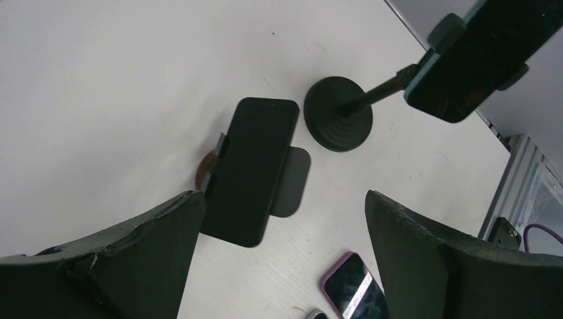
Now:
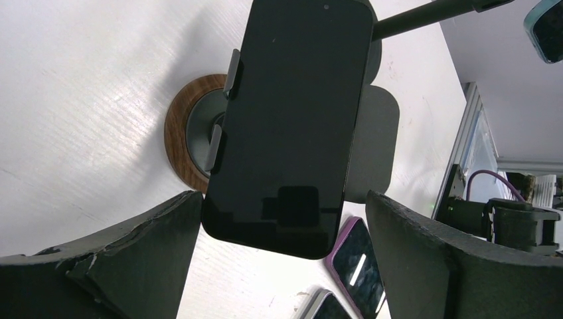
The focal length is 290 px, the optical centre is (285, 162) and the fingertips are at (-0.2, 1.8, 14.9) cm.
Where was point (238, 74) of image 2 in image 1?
[225, 144]
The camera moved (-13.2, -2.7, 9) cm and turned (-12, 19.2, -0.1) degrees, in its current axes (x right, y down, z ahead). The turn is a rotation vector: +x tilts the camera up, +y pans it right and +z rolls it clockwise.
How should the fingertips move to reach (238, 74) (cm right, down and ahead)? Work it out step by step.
Match in image 1: (225, 144)
Lens distortion: small
Corrected for the turn = (225, 144) rotated by (12, -19.2, 0.1) degrees = (106, 73)
Parallax in x = 106 − 238 = -132 px
Pixels from centre = 106 − 285 = -179 px
Depth = (focal length × move right − pixels from centre × move ahead) ÷ parallax = (290 × (-13.2) − (-179) × 9) ÷ (-132) = (-3828 − (-1611)) ÷ (-132) = -2217 ÷ (-132) = 16.8 cm
Right of the camera = (x − centre x) × depth ÷ focal length = (238 − 285) × 16.8 ÷ 290 = -2.7 cm
Down from the camera = (y − centre y) × depth ÷ focal length = (74 − 162) × 16.8 ÷ 290 = -5.1 cm
From the fingertips = (right, down, depth) − fingertips = (-2.7, -5.1, 16.8) − (-0.2, 1.8, 14.9) = (-2.5, -6.9, 1.9) cm
Between the fingers? no
